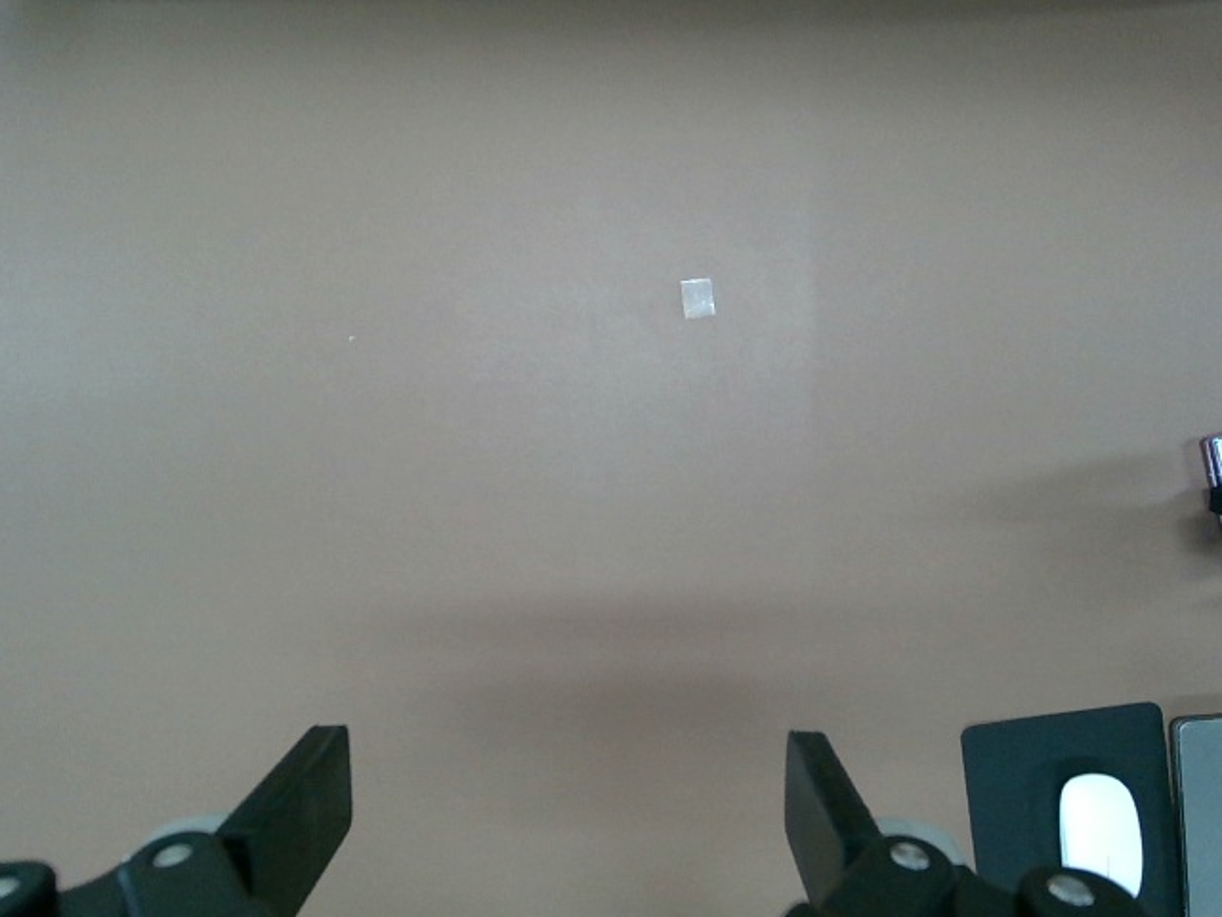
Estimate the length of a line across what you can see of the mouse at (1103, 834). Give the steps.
Physical span ≈ 6.1 cm
Edges: (1060, 834), (1140, 834)
Apparent span = 1140 - 1060 = 80 px
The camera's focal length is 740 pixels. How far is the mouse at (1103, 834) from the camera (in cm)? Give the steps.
Distance = focal length · physical span / apparent span = 740 · 6.1 / 80 = 56.4 cm
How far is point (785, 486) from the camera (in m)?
0.59
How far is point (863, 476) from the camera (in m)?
0.59
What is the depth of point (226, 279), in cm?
59.4
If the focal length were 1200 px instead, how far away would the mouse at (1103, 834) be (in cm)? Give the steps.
Distance = focal length · physical span / apparent span = 1200 · 6.1 / 80 = 91.5 cm
